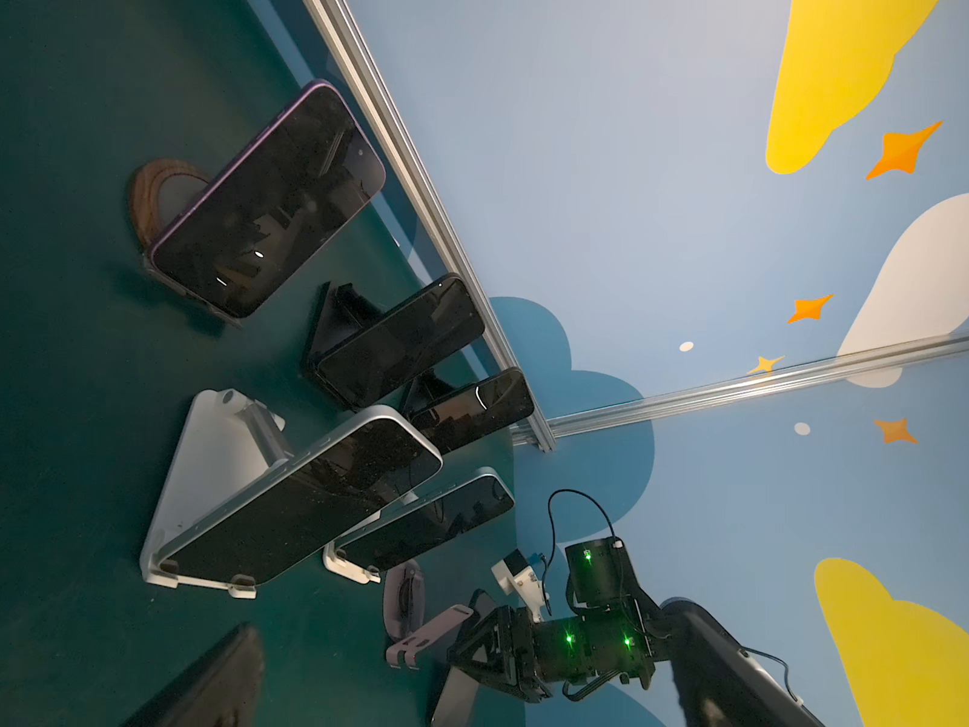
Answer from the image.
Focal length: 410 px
Query: Would a small rightward step of the gripper, as seen by the wrist camera, shrink its side-to-side gap to the phone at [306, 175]?
Result: no
Query: If the gripper moved a little to the left in this view, would it get closer to the phone?
Result: yes
